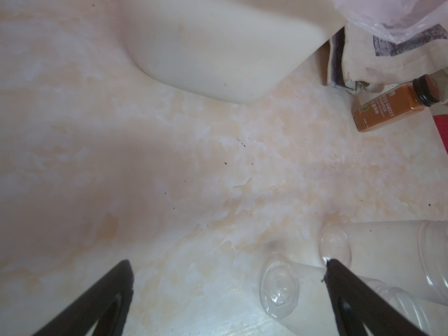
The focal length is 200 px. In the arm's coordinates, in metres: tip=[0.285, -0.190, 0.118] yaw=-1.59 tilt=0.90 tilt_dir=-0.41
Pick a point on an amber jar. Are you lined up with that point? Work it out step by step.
Amber jar: pixel (413, 96)
Going straight down, the gripper lands at: (182, 249)
Error right in the picture ≈ 0.299 m
Error up in the picture ≈ 0.186 m
Picture right, in the arm's axes = (cos(yaw), sin(yaw)) = (cos(-1.59), sin(-1.59)) = (-0.019, -1.000)
Picture up, in the arm's axes = (-sin(yaw), cos(yaw)) = (1.000, -0.019)
Move = error right × picture right + error up × picture up = 0.299 × (-0.019, -1.000) + 0.186 × (1.000, -0.019) = (0.180, -0.303) m
Goal = tip + move = (0.285, -0.190) + (0.180, -0.303) = (0.465, -0.493) m
Length of the move = √(0.180² + (-0.303)²) = 0.352 m
Lined up (within 0.02 m)? 0.352 ≥ 0.02, so no
